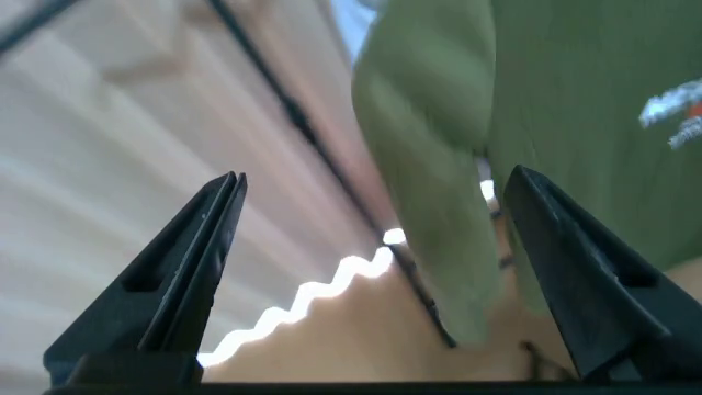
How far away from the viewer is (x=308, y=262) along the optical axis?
1.191 meters

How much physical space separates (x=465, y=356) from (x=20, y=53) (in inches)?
47.37

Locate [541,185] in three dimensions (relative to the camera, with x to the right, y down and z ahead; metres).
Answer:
(0.081, -0.004, 0.149)

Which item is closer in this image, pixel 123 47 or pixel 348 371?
pixel 123 47

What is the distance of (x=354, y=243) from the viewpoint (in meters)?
1.242

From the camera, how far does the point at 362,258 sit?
1.342 meters

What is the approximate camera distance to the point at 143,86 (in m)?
0.654

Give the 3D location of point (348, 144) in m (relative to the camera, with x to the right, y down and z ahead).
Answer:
(0.005, -0.135, 0.953)

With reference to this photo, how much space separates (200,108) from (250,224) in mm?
360

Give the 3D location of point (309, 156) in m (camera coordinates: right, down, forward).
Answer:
(-0.090, -0.097, 0.900)

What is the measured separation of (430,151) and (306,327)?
1.163 m

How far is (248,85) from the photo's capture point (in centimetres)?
72.1

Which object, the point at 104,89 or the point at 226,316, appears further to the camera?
the point at 226,316

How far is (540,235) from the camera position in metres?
0.142

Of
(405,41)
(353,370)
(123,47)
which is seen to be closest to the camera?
(405,41)

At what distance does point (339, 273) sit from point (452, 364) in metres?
0.499

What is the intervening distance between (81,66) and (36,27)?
19.4 cm

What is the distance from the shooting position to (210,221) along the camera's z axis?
129 millimetres

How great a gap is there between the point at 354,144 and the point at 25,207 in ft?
2.344

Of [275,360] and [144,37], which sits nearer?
[144,37]

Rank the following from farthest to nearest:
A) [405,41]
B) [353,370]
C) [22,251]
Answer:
[353,370] > [22,251] > [405,41]

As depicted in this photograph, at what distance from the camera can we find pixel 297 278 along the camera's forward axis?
131.1cm

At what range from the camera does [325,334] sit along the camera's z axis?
1.269m
